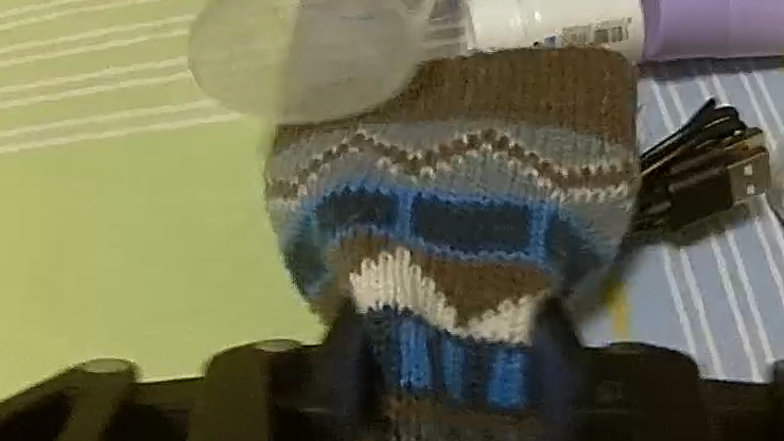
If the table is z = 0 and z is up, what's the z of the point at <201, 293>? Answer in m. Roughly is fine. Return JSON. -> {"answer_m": 0.00}
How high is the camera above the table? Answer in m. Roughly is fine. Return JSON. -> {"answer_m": 0.19}
